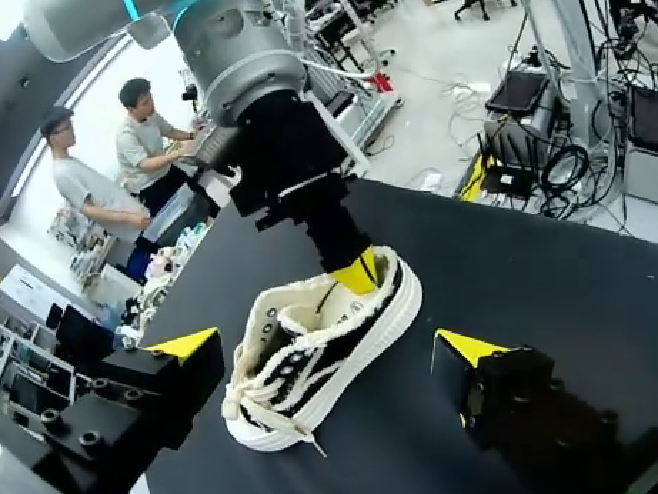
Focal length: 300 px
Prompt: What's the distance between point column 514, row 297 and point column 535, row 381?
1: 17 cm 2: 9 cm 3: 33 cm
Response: 1: 17 cm

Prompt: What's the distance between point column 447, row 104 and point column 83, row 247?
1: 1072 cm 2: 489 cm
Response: 2: 489 cm

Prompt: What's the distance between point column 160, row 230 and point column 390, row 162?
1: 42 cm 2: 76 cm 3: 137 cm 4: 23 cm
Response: 3: 137 cm

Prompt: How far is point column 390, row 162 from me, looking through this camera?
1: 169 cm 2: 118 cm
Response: 1: 169 cm

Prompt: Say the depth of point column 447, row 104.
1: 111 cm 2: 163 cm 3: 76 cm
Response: 2: 163 cm

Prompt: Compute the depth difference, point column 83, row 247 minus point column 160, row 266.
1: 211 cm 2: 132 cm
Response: 1: 211 cm

